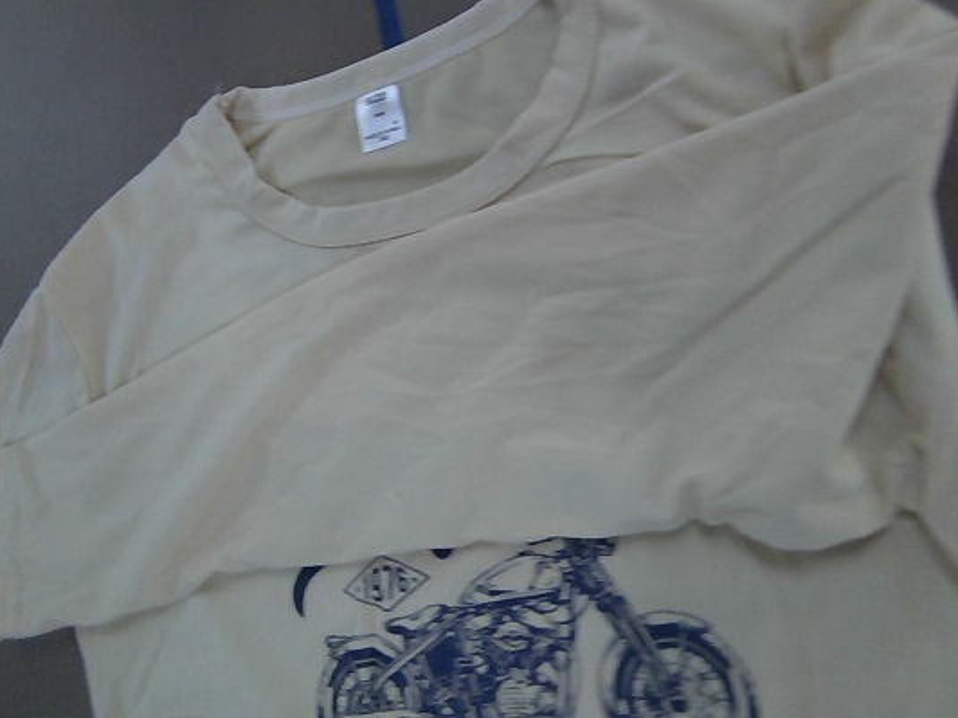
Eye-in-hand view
Would the small white label make it through a 0.9 centimeters-wide passage?
(A) No
(B) Yes
A
From where this photo was taken, how far away is the small white label?
(A) 18.9 centimeters
(B) 36.1 centimeters
B
